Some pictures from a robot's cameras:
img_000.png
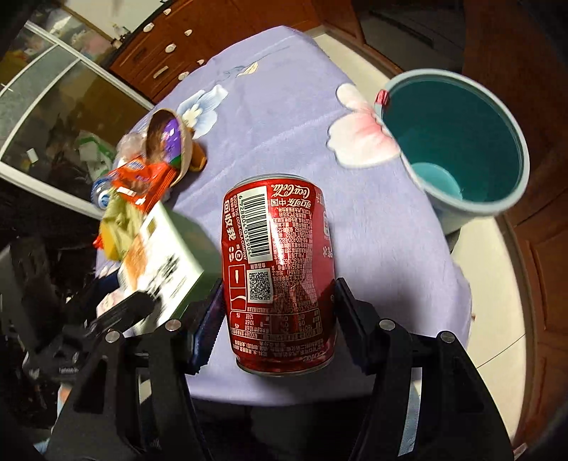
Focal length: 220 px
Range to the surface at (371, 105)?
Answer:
7.2 inches, roughly.
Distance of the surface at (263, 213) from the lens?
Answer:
Estimated at 3.7 inches.
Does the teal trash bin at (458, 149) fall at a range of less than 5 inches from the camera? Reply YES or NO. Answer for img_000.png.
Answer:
NO
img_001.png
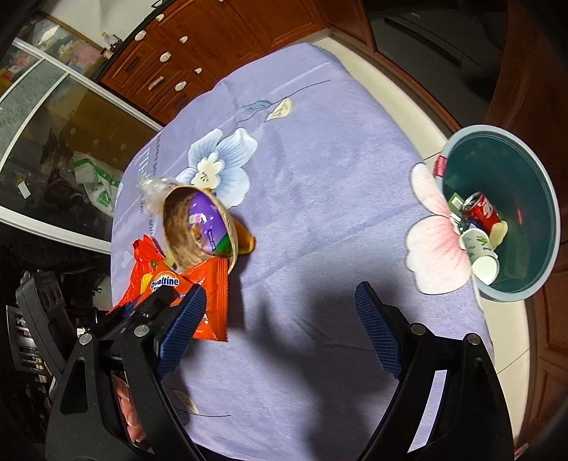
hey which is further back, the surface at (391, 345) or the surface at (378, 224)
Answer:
The surface at (378, 224) is further.
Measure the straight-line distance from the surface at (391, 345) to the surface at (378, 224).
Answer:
~5.1 inches
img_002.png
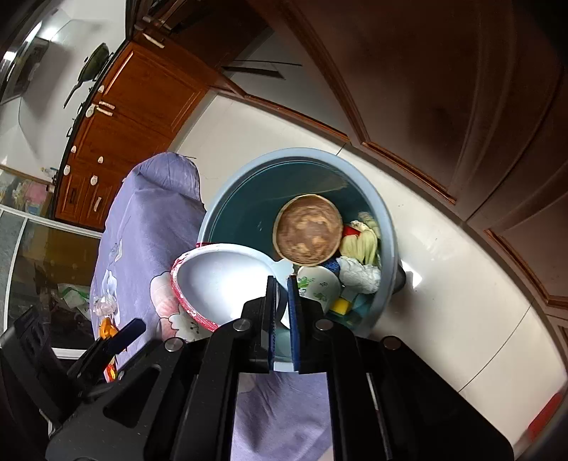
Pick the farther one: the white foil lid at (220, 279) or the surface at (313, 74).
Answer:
The more distant is the surface at (313, 74).
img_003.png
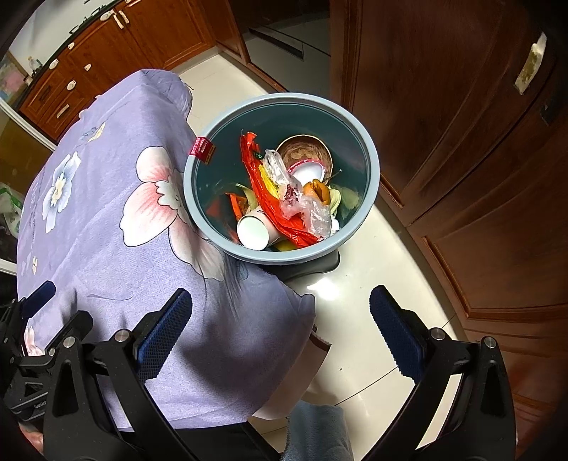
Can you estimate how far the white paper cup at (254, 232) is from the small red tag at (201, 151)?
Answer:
It comes to 5.2 inches.
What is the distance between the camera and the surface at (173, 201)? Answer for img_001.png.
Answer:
Roughly 8.3 inches.
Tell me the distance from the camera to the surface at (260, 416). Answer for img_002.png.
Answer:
It's 6.3 inches away.
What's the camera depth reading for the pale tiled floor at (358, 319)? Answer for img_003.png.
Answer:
It's roughly 22.3 inches from the lens.
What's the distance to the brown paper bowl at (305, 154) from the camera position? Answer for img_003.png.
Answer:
Roughly 14.2 inches from the viewpoint.
